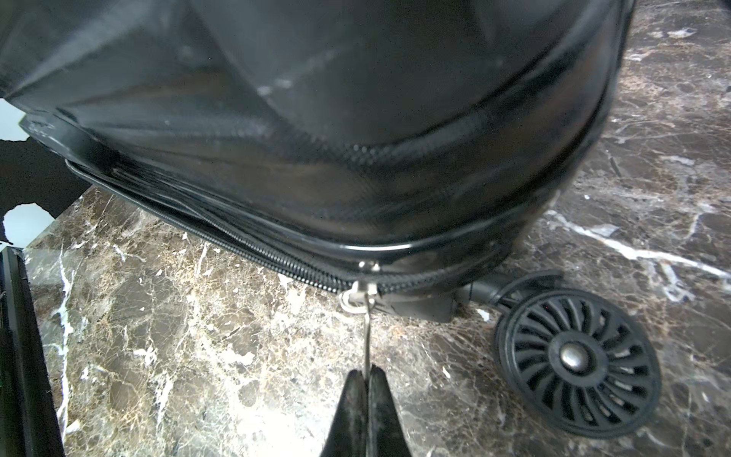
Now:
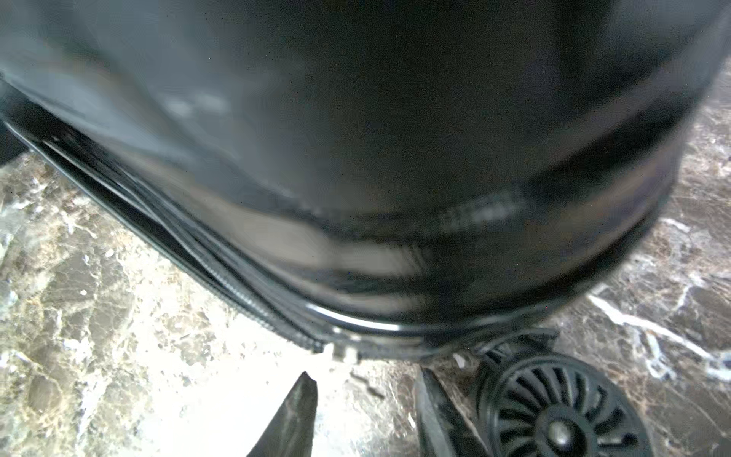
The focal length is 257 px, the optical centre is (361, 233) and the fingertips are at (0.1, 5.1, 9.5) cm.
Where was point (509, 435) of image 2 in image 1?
[527, 363]
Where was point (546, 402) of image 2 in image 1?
[557, 330]
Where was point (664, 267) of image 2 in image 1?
[672, 200]
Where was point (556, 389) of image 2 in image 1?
[564, 317]
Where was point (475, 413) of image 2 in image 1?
[496, 353]
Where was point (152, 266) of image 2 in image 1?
[197, 277]
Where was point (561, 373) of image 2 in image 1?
[566, 303]
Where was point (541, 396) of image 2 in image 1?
[551, 326]
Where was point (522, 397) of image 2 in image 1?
[535, 330]
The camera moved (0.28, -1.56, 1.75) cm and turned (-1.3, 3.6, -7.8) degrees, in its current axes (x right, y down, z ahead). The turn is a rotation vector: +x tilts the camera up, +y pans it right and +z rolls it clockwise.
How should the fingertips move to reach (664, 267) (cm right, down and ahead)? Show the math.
Same point in image 1: (672, 200)
Lens distortion: small, but non-square pixels can throw off triangulation
Depth by eye ≈ 15.1 cm
Right of the camera ≈ 17.9 cm
Down from the camera ≈ 1.8 cm
From the fingertips = (right, down, depth) − fingertips = (17.9, 1.8, 15.1) − (0.1, 5.1, 9.5) = (17.8, -3.3, 5.6) cm
Between the fingers? no
